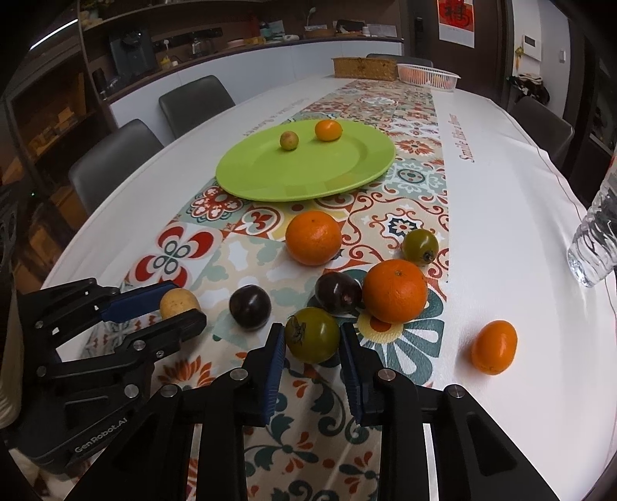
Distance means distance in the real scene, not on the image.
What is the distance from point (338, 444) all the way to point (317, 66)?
2.15 metres

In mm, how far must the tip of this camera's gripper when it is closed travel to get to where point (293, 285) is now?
48

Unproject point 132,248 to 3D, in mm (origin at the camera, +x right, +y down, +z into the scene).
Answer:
(-217, -21, 226)

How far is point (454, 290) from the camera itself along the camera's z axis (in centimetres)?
15.0

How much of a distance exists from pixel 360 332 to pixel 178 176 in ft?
1.16

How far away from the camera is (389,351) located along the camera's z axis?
0.431ft

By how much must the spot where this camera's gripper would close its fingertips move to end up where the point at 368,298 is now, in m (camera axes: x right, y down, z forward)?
(0.031, -0.018, 0.004)

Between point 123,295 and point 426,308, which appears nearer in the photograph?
point 123,295

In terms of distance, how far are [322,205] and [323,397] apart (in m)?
0.17

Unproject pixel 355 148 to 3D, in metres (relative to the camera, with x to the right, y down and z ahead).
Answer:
(0.056, -0.150, 0.277)

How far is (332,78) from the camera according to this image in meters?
0.76

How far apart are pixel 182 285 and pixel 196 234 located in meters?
0.06

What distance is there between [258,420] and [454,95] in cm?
97.2

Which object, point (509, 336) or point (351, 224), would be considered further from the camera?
point (351, 224)

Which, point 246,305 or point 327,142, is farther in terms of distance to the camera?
point 327,142

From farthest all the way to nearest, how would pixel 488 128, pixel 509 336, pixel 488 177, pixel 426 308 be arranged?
1. pixel 488 128
2. pixel 488 177
3. pixel 426 308
4. pixel 509 336

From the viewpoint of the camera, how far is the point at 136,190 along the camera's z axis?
0.33 metres

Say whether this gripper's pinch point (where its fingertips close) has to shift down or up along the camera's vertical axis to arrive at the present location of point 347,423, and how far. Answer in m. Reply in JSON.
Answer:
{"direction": "down", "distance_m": 0.050}

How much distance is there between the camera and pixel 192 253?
0.20m

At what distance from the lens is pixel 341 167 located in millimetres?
250

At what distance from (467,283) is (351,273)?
0.297ft

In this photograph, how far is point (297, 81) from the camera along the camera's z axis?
774mm

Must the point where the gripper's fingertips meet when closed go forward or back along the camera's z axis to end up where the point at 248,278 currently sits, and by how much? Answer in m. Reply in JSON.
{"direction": "forward", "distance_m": 0.048}

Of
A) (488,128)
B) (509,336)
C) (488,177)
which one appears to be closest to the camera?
(509,336)

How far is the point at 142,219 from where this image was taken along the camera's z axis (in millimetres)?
261

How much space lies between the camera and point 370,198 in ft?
0.72

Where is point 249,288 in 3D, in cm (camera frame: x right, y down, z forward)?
(-4.0, 1.4, 14.6)
